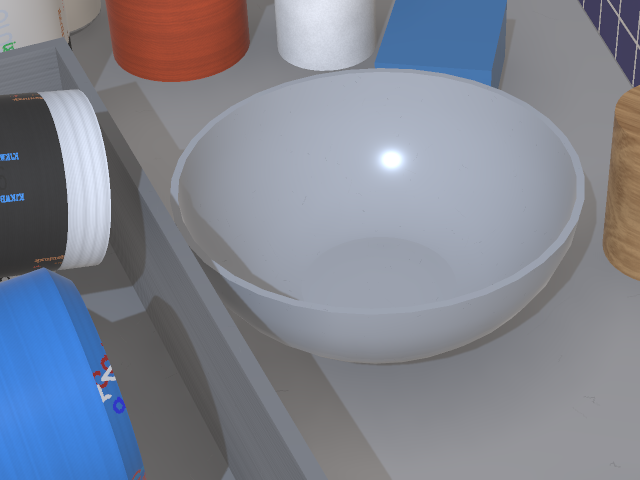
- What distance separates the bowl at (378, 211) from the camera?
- roughly 63.8 cm
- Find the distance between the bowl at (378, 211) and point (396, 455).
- roughly 13.5 cm
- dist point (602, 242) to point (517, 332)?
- roughly 6.7 cm
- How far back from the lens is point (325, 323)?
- roughly 51.8 cm
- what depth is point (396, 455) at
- roughly 53.7 cm
